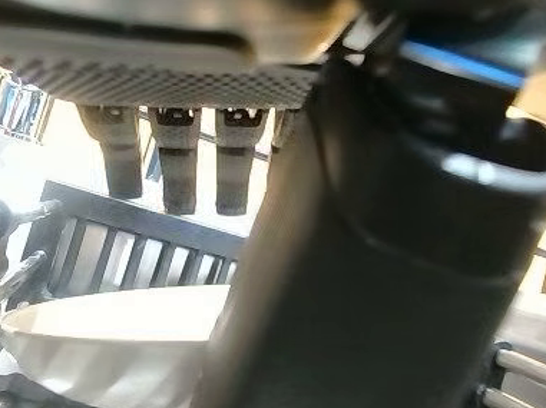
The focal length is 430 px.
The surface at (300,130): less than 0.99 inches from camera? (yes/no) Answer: No.
